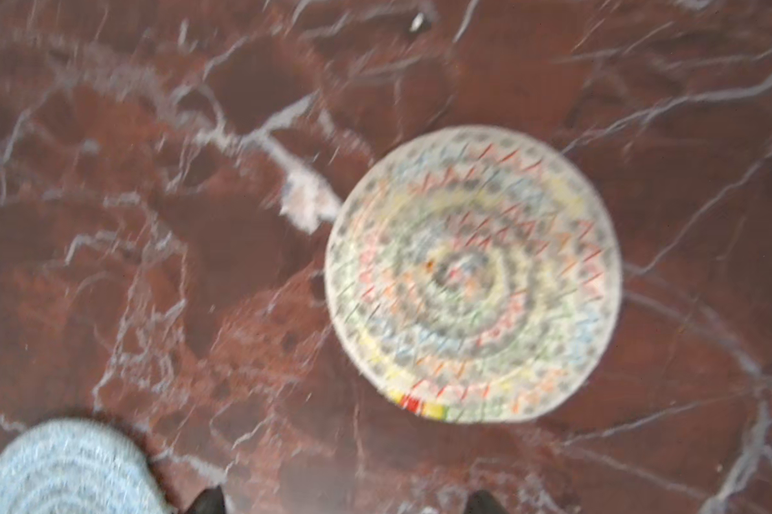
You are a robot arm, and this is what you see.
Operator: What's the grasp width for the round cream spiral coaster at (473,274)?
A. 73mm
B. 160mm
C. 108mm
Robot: C
